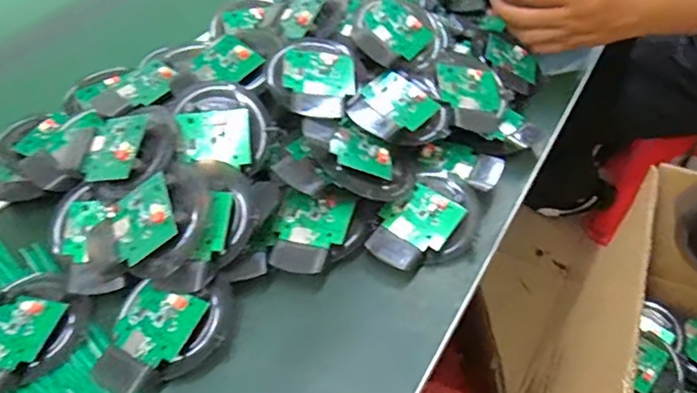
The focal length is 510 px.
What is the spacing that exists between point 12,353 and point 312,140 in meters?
0.258

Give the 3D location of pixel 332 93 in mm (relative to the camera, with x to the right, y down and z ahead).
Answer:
(-13, -87, 432)

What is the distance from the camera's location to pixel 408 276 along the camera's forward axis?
1.325ft

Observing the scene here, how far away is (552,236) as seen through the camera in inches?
52.84

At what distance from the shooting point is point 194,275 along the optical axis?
1.207 feet

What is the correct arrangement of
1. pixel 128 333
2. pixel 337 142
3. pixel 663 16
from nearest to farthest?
pixel 128 333, pixel 337 142, pixel 663 16

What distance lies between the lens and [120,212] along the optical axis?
39.6 cm

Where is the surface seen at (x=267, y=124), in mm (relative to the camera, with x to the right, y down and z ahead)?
(-68, -60, 428)

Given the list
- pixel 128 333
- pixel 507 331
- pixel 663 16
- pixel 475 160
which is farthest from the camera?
pixel 507 331

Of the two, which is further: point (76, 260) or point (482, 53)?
point (482, 53)

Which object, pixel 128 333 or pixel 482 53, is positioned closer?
pixel 128 333

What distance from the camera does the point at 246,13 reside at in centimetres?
55.6

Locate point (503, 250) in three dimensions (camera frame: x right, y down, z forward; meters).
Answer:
(0.391, 0.137, 1.284)

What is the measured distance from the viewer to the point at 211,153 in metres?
0.421

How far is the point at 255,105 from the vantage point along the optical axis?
16.91 inches

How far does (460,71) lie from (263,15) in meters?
0.225

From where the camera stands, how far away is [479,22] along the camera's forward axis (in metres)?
0.627

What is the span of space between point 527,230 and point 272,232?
106.1 cm

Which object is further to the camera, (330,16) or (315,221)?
(330,16)

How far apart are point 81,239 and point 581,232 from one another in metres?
1.304

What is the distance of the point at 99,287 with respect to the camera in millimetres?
385

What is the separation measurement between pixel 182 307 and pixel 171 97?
18.7 cm
